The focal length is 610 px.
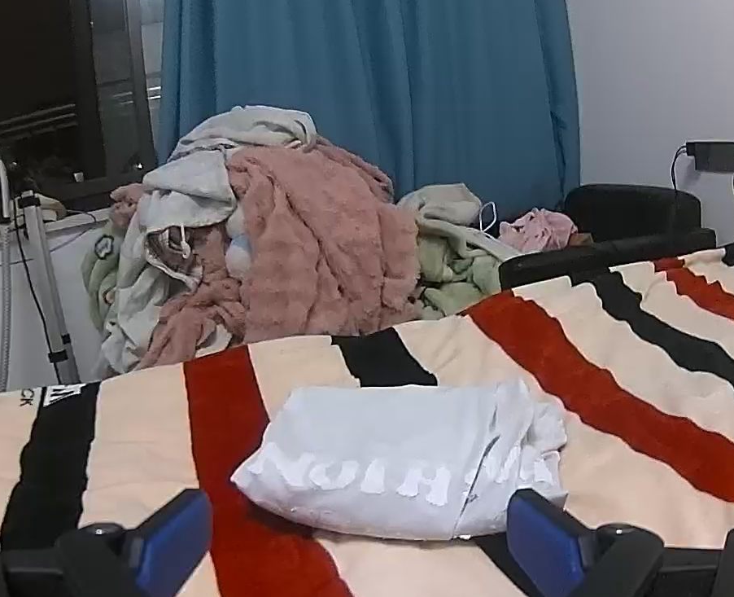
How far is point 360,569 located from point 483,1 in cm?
200.4

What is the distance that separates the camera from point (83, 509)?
1.582 ft

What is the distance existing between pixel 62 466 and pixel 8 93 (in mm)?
1671

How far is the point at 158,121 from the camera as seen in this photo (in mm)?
1703

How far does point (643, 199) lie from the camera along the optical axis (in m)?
1.722

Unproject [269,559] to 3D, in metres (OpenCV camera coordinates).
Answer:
(-0.071, 0.190, 0.409)

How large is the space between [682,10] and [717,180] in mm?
525

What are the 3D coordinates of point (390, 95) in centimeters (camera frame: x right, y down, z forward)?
(7.5, -65.9, 188.8)

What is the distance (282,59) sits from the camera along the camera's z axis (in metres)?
1.763

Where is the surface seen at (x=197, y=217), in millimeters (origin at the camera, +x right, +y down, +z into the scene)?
(-384, -188, 1334)

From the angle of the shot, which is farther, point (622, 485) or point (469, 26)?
point (469, 26)

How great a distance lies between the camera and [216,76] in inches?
67.11

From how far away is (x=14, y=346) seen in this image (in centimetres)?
154.6

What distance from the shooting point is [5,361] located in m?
1.458

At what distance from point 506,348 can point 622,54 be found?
5.061 feet

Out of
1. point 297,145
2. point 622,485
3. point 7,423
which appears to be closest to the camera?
point 622,485

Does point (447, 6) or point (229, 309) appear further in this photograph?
point (447, 6)

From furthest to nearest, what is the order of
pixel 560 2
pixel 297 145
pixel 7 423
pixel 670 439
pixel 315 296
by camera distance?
1. pixel 560 2
2. pixel 297 145
3. pixel 315 296
4. pixel 7 423
5. pixel 670 439

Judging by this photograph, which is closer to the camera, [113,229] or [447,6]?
[113,229]

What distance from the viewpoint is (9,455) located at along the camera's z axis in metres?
0.581

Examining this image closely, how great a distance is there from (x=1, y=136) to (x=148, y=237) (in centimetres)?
91.2

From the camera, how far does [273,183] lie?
4.293 feet

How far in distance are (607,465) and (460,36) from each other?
1774mm
